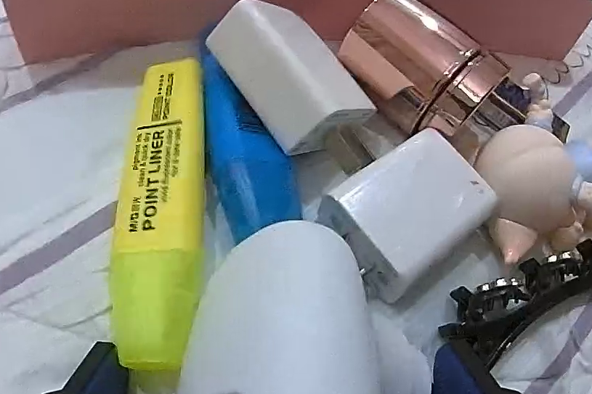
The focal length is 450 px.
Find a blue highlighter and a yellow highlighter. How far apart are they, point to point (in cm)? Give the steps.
Blue highlighter: at (252, 176), depth ≈ 12.9 cm
Yellow highlighter: at (155, 261), depth ≈ 11.1 cm
Gap across the image ≈ 3.3 cm
Depth gap = 12.9 - 11.1 = 1.8 cm
Total distance = √(gap across the image² + depth gap²) = √(3.3² + 1.8²) = 3.8 cm
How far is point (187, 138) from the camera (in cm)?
13.2
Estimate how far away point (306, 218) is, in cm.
13.8
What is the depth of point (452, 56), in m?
0.135
